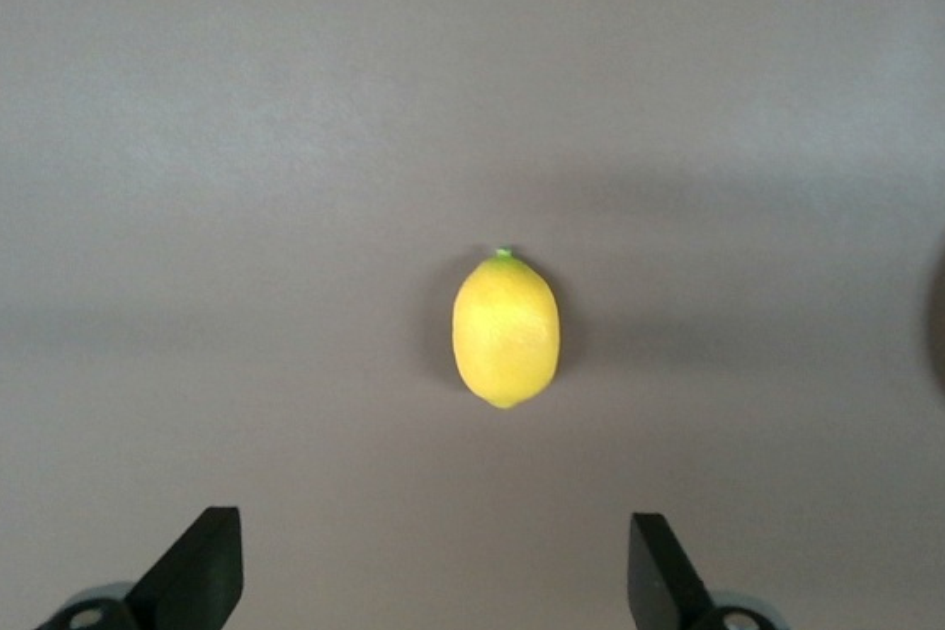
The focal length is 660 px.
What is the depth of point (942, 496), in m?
0.45
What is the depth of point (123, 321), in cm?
41.6
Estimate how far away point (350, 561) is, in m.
0.45
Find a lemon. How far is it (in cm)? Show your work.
Location: (507, 330)
Edge pixels: (460, 288), (552, 379)
Apparent size = √((552 - 460)² + (379 - 288)²) = 129 px
Physical size ≈ 7.4 cm
Distance = focal length × physical size / apparent size = 660 × 7.4 / 129 = 37.9 cm
